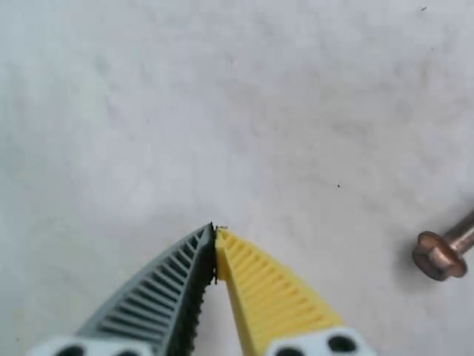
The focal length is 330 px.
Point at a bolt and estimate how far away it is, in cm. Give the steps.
Location: (444, 254)
Edges: (443, 234), (461, 276)
Size in the image = √((461 − 443)² + (276 − 234)²) = 46 px
Physical size ≈ 1.7 cm
Depth = focal length × physical size / size in the image = 330 × 1.7 / 46 = 12.2 cm
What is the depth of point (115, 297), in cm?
9.1
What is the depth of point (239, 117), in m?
0.158
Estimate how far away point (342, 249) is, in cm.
14.1
